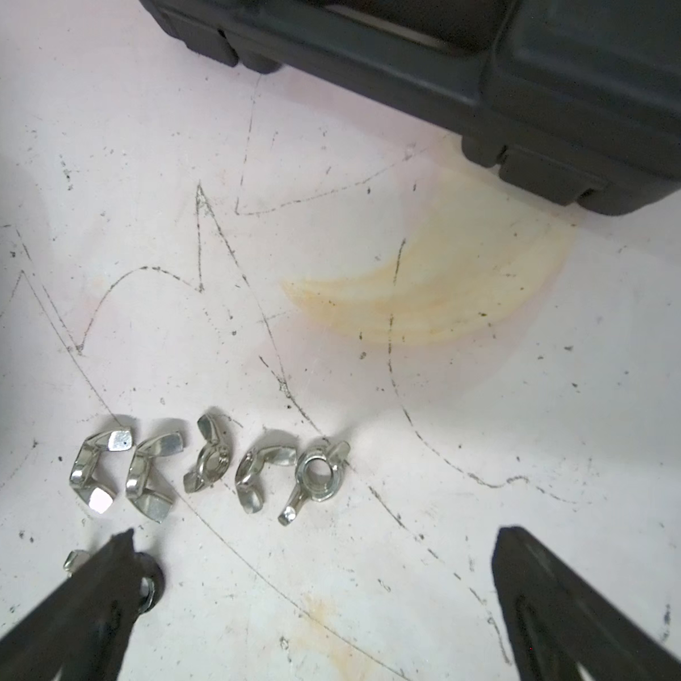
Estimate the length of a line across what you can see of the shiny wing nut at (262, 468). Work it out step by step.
True size ≈ 2.9 cm
Edges: (239, 500), (278, 446)
Size in the image = √((278 − 239)² + (500 − 446)²) = 67 px
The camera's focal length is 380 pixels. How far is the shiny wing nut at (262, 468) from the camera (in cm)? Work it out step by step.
Depth = focal length × true size / size in the image = 380 × 2.9 / 67 = 16.4 cm
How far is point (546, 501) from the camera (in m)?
0.15
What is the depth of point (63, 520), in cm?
19.0
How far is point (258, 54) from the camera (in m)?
0.16
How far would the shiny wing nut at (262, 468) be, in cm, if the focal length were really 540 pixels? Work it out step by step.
Depth = focal length × true size / size in the image = 540 × 2.9 / 67 = 23.4 cm
